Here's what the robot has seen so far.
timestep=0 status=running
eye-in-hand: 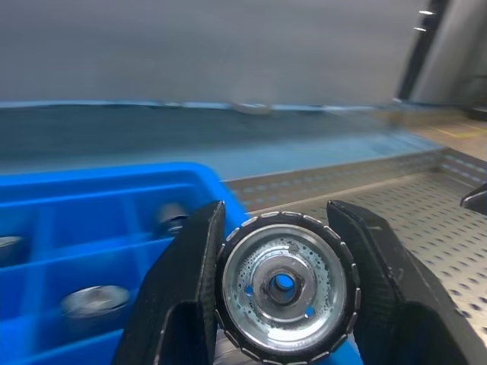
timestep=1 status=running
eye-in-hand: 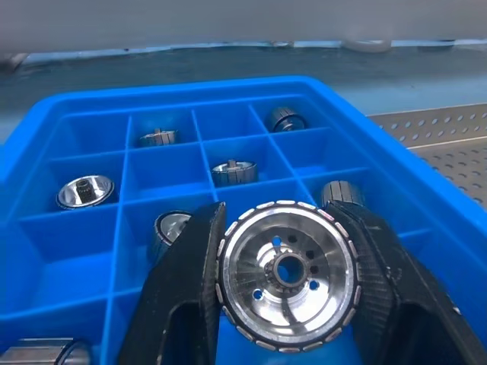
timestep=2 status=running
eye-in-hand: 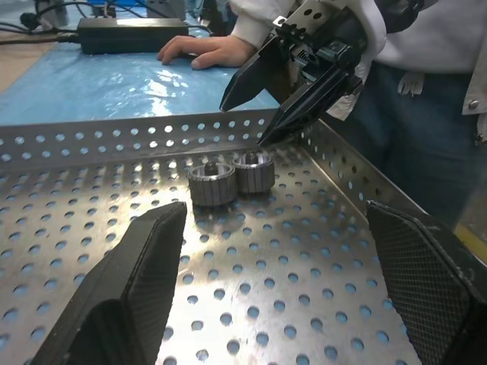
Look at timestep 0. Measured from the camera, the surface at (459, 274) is 24.8 centimeters away.
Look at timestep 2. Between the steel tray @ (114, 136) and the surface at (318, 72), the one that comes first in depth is the surface at (318, 72).
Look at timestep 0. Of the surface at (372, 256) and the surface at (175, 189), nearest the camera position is the surface at (372, 256).
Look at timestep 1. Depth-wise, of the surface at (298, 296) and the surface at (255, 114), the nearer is the surface at (298, 296).
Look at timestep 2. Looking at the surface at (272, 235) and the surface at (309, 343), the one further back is the surface at (272, 235).
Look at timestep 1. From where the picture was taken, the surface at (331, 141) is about 23.0 centimeters away.
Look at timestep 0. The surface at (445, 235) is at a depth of 29.7 centimeters.
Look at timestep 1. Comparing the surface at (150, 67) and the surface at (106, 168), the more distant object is the surface at (150, 67).
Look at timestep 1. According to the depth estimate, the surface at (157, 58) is 51.9 centimeters from the camera.
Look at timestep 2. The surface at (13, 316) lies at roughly 15.0 centimeters from the camera.
